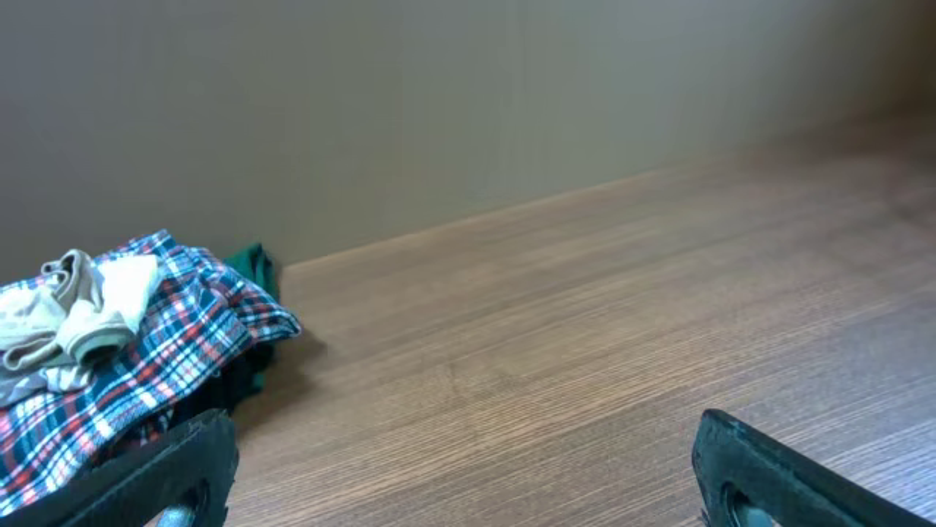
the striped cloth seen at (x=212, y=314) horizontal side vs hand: Left.
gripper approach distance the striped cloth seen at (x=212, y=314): 22 cm.
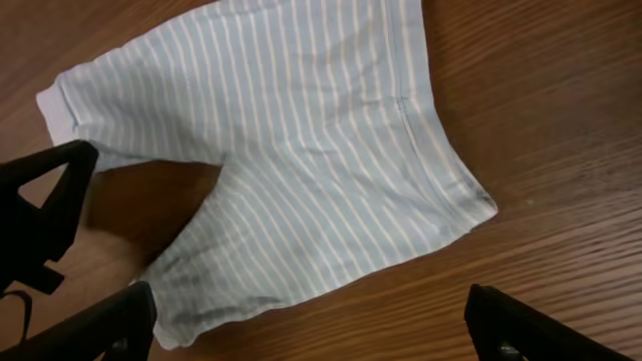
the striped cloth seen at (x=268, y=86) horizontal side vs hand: Left.
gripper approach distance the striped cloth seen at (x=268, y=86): 16 cm.
